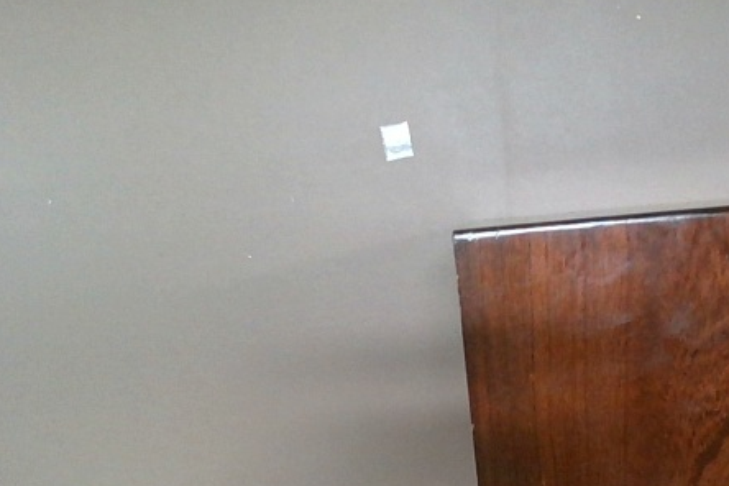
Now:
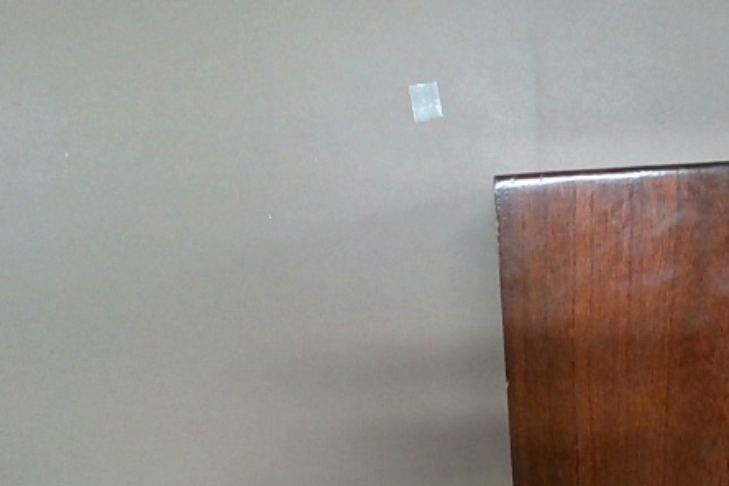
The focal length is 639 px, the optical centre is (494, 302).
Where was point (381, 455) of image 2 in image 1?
[365, 482]
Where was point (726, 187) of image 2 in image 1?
[674, 236]
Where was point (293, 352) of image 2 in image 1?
[276, 385]
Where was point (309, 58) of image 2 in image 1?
[282, 102]
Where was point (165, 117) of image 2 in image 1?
[144, 163]
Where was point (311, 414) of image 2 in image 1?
[296, 445]
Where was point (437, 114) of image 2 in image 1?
[408, 153]
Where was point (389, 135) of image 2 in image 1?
[363, 174]
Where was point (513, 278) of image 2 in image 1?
[474, 327]
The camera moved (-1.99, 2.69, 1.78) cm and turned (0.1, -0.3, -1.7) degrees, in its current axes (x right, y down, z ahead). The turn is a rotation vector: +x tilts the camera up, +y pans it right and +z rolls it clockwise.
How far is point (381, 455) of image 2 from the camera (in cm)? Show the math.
In image 1: (365, 482)
Lens distortion: small
With the camera's turn undone = (365, 482) rotated by (-0.1, 0.3, 1.7) degrees = (363, 479)
Parallax in y = 479 - 455 = 24 px
Pixels from centre = 479 - 302 = 177 px
Depth = (focal length × move down - pixels from centre × move ahead) / parallax = (639 × 2.69 - 177 × 1.78) / 24 = (1718.91 - 315.06) / 24 = 1403.85 / 24 = 58.5 cm
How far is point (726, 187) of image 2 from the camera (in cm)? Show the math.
In image 1: (674, 236)
Lens distortion: small
With the camera's turn undone = (674, 236) rotated by (-0.1, 0.3, 1.7) degrees = (679, 242)
Parallax in y = 242 - 187 = 55 px
Pixels from centre = 242 - 302 = -60 px
Depth = (focal length × move down - pixels from centre × move ahead) / parallax = (639 × 2.69 - (-60) × 1.78) / 55 = (1718.91 - (-106.8)) / 55 = 1825.71 / 55 = 33.2 cm
